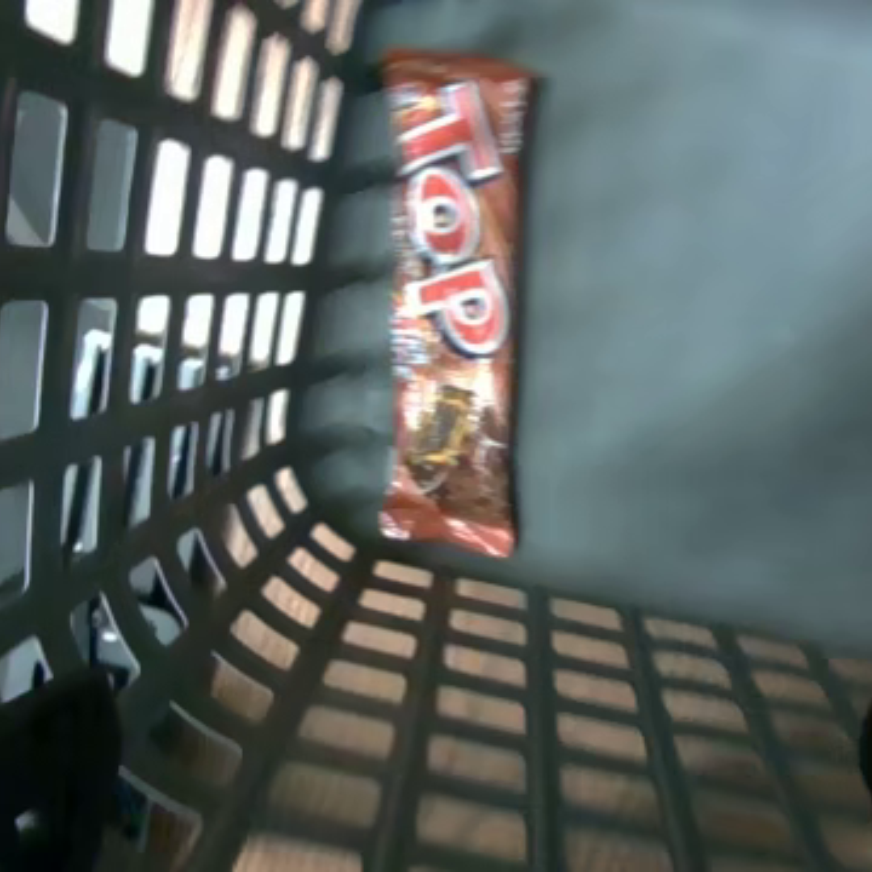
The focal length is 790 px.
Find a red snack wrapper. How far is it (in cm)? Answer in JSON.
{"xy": [461, 95], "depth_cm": 25.9}
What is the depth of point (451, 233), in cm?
26.9
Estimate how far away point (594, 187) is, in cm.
28.3
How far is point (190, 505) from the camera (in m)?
0.226
